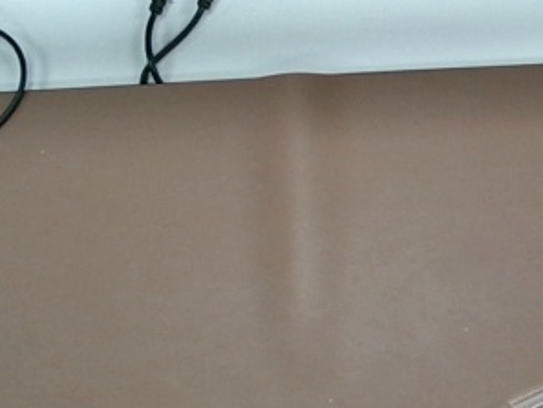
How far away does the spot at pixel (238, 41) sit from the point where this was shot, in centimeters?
67.1 centimeters
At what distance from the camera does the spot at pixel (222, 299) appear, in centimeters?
60.1 centimeters
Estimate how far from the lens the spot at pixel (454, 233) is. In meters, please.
0.599 meters
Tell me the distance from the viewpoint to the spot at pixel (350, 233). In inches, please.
23.9 inches
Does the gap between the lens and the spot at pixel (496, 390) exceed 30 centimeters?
Yes
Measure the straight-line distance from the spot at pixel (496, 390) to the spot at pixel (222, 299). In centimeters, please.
23.2 centimeters
